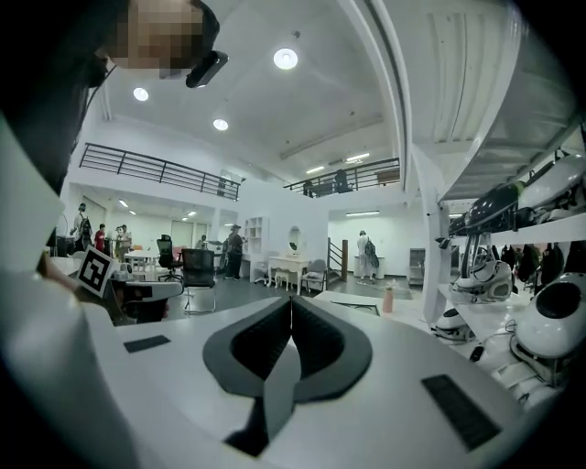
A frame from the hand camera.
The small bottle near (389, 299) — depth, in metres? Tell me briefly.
Estimated at 0.63 m.
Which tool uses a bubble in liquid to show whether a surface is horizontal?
A spirit level
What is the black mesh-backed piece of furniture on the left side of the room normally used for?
It's an office chair, so it's normally used for sitting at a desk.
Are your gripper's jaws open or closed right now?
They look closed, with the tips meeting in front of me.
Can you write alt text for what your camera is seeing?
Fisheye view past a dark two-jawed gripper into a bright white workspace with chairs, tables, a few people and a railed upper level.
